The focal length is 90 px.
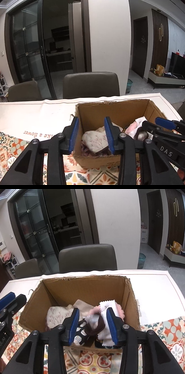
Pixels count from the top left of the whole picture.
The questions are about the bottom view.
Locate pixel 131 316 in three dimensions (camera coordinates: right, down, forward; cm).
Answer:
(6.8, 6.0, 13.1)

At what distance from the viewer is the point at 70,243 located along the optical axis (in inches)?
119.95

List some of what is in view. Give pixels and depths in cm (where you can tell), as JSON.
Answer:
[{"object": "open cardboard box", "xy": [84, 288], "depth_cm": 21.9}, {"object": "colourful tiled-pattern cloth", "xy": [174, 331]}, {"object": "beige floral pouch", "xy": [57, 315], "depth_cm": 21.6}, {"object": "brown fabric band", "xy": [95, 326]}]

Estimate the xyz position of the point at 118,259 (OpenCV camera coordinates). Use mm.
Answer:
(388, -335, 1268)

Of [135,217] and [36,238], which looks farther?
[36,238]

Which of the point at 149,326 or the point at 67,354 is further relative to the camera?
the point at 149,326

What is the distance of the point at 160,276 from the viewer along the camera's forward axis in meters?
0.366

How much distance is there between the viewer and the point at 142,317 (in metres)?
0.240

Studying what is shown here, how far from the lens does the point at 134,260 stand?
122.8 centimetres

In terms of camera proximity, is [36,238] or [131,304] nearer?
[131,304]

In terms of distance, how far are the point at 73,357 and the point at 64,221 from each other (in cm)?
381.2

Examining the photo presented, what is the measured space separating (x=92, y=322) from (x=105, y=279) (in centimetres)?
9.5

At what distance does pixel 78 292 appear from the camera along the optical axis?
0.232 meters

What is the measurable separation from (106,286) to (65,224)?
3655 mm

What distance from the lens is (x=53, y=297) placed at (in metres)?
0.266

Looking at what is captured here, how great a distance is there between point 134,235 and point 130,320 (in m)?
1.191

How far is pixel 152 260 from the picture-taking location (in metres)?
1.760

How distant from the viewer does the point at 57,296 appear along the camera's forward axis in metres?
0.260
